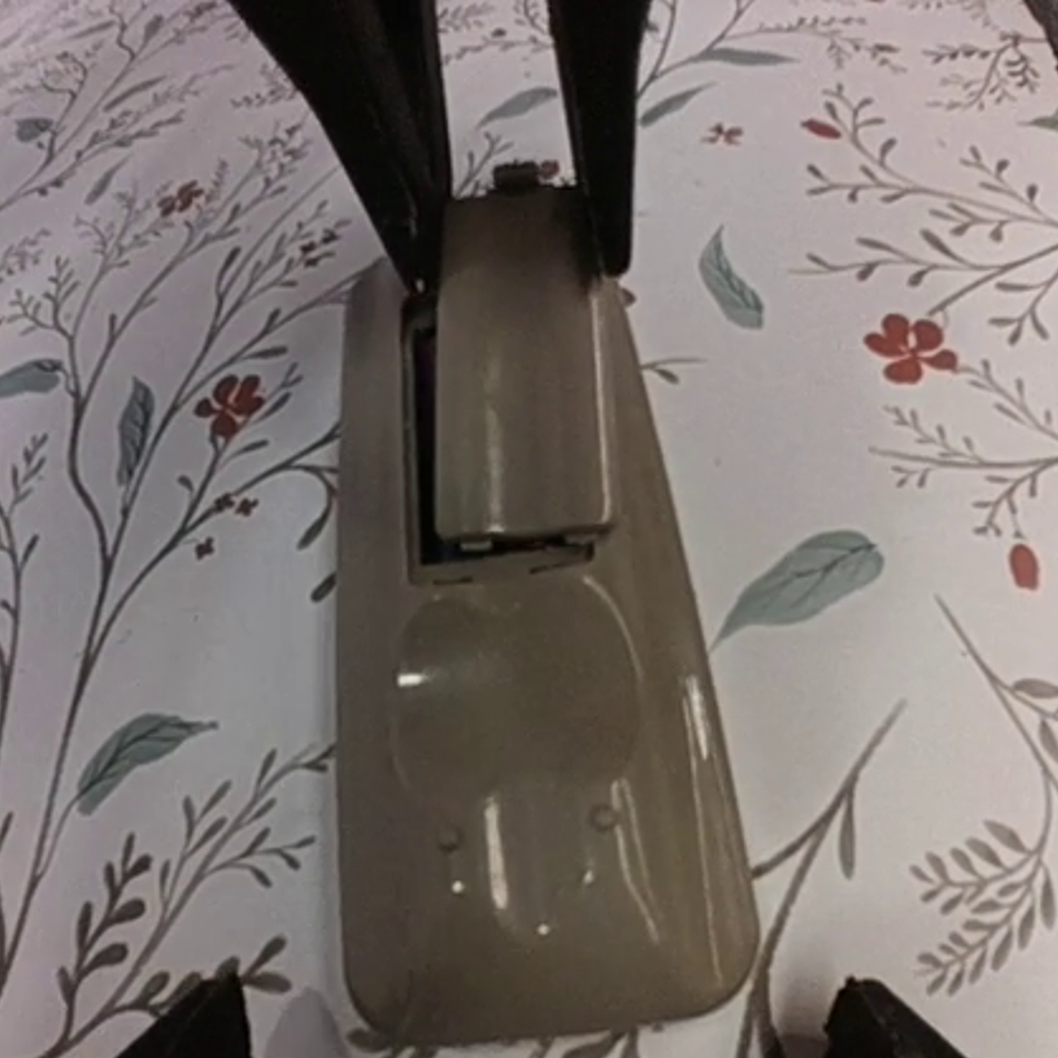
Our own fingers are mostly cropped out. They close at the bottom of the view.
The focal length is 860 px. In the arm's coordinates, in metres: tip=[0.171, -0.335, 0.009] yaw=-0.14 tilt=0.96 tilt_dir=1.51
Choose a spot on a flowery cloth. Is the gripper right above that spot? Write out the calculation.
Flowery cloth: pixel (51, 256)
Where the gripper would land: (539, 1030)
Gap right in the image ≈ -0.136 m
Gap up in the image ≈ 0.177 m
Image right, in the arm's axes = (cos(yaw), sin(yaw)) = (cos(-0.14), sin(-0.14)) = (0.990, -0.140)
Image up, in the arm's axes = (-sin(yaw), cos(yaw)) = (0.140, 0.990)
Move = gap right * image right + gap up * image up = -0.136 * (0.990, -0.140) + 0.177 * (0.140, 0.990) = (-0.110, 0.194) m
New position = tip + move = (0.171, -0.335) + (-0.110, 0.194) = (0.061, -0.141) m
Length of the move = sqrt((-0.110)^2 + 0.194^2) = 0.223 m
Lined up (within 0.02 m)? 0.223 >= 0.02, so no
